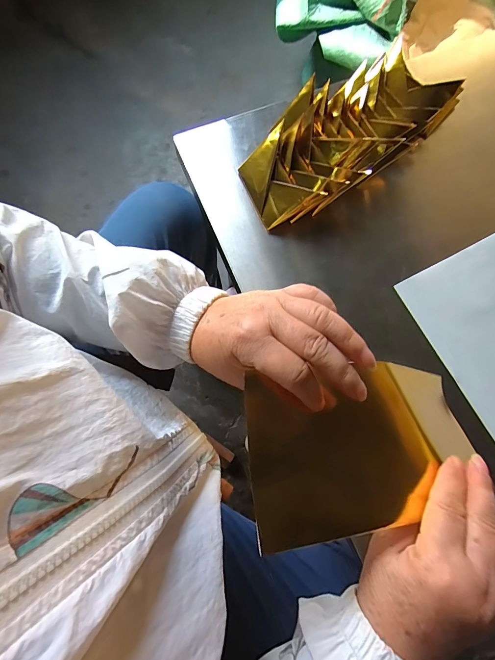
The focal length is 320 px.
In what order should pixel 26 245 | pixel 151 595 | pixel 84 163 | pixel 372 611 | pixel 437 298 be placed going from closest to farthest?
pixel 151 595 → pixel 372 611 → pixel 26 245 → pixel 437 298 → pixel 84 163

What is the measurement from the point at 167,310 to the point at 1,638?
0.571 ft

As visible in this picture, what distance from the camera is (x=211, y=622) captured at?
0.572 feet

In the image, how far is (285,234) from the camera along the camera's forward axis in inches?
15.21

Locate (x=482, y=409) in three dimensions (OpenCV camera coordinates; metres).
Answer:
(0.249, 0.084, 0.341)

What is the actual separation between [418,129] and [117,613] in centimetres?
52.2

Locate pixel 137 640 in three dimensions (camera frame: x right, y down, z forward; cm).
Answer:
(-5.2, 14.5, 15.1)

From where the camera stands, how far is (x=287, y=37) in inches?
34.26

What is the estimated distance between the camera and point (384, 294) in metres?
0.368

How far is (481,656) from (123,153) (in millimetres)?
1297

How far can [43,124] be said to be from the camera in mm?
1112

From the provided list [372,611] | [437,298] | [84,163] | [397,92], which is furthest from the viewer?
[84,163]

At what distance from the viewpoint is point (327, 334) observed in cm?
19.8

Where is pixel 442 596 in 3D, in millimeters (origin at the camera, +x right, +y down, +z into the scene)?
(108, 148, 178)

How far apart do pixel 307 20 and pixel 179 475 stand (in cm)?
103.4

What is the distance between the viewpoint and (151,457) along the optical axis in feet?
0.646

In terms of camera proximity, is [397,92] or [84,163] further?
[84,163]

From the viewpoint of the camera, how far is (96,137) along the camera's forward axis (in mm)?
1059

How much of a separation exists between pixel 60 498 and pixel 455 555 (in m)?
0.213

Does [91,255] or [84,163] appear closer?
[91,255]

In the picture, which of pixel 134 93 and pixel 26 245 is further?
pixel 134 93

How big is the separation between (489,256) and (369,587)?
37.4 centimetres

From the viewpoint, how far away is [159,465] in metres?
0.199
